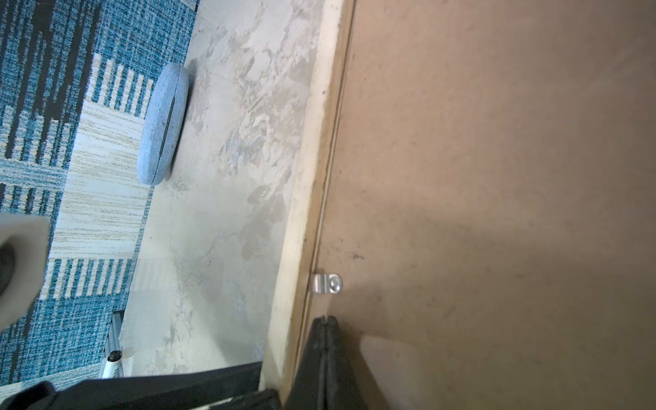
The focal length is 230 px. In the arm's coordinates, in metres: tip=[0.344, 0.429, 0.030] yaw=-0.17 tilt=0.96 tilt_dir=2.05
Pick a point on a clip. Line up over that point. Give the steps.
Clip: at (328, 284)
Going straight down, the gripper lands at: (336, 329)
Error right in the picture ≈ -0.003 m
Error up in the picture ≈ 0.018 m
Picture right, in the arm's axes = (cos(yaw), sin(yaw)) = (cos(-0.17), sin(-0.17)) = (0.986, -0.169)
Picture up, in the arm's axes = (-sin(yaw), cos(yaw)) = (0.169, 0.986)
Move = error right × picture right + error up × picture up = -0.003 × (0.986, -0.169) + 0.018 × (0.169, 0.986) = (0.000, 0.018) m
Goal = tip + move = (0.344, 0.429) + (0.000, 0.018) = (0.344, 0.447) m
Distance to move = √(0.000² + 0.018²) = 0.018 m
Lined up before moving (within 0.02 m)? 0.018 < 0.02, so yes
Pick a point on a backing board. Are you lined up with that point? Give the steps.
Backing board: at (497, 142)
Going straight down, the gripper lands at: (336, 329)
Error right in the picture ≈ 0.067 m
Error up in the picture ≈ 0.060 m
Picture right, in the arm's axes = (cos(yaw), sin(yaw)) = (cos(-0.17), sin(-0.17)) = (0.986, -0.169)
Picture up, in the arm's axes = (-sin(yaw), cos(yaw)) = (0.169, 0.986)
Move = error right × picture right + error up × picture up = 0.067 × (0.986, -0.169) + 0.060 × (0.169, 0.986) = (0.076, 0.048) m
Goal = tip + move = (0.344, 0.429) + (0.076, 0.048) = (0.420, 0.477) m
Distance to move = √(0.076² + 0.048²) = 0.090 m
Lined up (within 0.02 m)? 0.090 ≥ 0.02, so no
